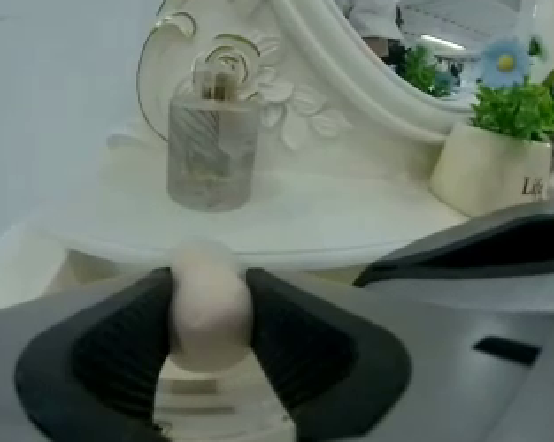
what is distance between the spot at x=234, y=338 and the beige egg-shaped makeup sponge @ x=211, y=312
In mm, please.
14 mm
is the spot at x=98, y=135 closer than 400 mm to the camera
yep
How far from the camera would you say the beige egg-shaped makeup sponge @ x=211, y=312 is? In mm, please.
99 mm
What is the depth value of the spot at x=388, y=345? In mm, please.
58 mm
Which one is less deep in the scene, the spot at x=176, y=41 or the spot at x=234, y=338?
the spot at x=234, y=338
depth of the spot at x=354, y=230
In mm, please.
203 mm
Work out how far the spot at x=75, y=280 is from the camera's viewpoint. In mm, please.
148 mm
